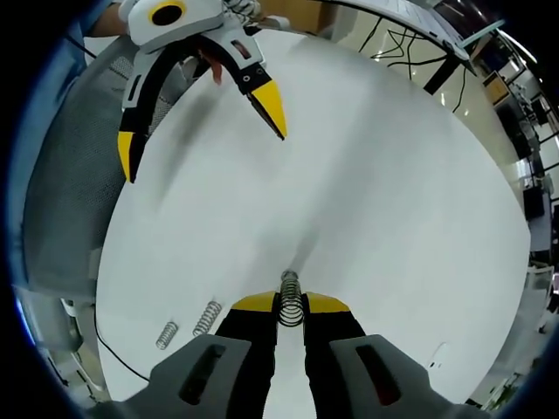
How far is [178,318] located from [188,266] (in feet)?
0.232

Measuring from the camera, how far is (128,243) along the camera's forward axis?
181 millimetres

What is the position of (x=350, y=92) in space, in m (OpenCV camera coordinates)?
(0.097, -0.185, 0.225)

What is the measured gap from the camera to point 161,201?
191 mm

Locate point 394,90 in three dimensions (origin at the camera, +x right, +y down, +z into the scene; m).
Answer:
(0.190, -0.219, 0.233)

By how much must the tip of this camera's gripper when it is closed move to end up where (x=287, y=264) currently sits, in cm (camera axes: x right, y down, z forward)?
(-0.3, -0.9, 5.9)

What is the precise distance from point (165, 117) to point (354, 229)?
0.310 m

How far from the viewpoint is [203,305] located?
0.174 meters

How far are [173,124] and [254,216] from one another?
18.8cm

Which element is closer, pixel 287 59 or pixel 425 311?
pixel 425 311

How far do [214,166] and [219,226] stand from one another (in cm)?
7.1

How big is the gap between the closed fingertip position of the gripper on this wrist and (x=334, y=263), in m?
0.077

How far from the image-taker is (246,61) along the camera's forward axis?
107 millimetres

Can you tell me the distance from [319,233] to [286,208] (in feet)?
0.141

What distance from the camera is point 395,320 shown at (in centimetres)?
17.5

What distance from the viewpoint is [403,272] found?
0.607 ft

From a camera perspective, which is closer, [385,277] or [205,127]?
[385,277]

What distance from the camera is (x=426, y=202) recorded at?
0.200m

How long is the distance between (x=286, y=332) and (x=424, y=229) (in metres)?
0.213

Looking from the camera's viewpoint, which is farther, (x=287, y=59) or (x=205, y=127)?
(x=287, y=59)

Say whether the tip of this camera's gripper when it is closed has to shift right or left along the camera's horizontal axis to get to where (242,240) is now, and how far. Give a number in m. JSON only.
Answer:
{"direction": "left", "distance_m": 0.050}

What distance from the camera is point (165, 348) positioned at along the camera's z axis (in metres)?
0.157

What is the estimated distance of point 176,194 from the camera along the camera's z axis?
0.193 meters

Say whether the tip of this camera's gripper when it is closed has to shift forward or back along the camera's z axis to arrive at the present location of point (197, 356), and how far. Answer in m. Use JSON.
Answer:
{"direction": "back", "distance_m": 0.083}

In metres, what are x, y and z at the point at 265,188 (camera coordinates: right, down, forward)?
(-0.023, -0.027, 0.197)
